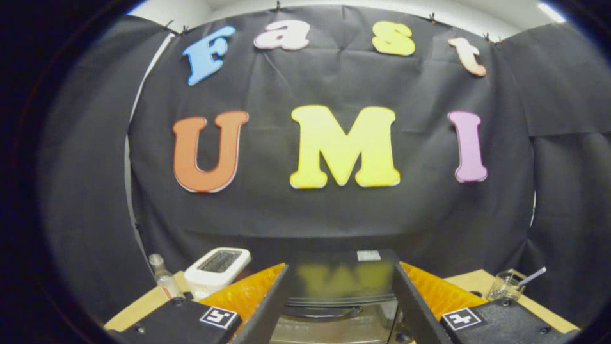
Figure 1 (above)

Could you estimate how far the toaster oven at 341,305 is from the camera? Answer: Approximately 0.235 m.
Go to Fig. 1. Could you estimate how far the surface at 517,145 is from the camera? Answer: Approximately 0.545 m.
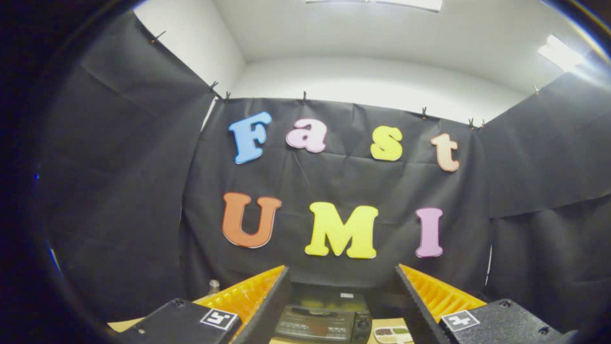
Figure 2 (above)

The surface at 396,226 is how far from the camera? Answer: Approximately 0.931 m.
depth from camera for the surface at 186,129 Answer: Approximately 1.139 m.
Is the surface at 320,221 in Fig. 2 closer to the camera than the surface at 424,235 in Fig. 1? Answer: No.
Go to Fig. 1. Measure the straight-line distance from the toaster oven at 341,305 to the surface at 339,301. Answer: Approximately 0.012 m.
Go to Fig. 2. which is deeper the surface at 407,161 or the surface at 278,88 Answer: The surface at 278,88.
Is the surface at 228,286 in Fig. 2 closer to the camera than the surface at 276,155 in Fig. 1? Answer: No.
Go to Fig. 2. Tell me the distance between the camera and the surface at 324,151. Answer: Approximately 1.139 m.
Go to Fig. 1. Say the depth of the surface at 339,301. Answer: Approximately 0.246 m.
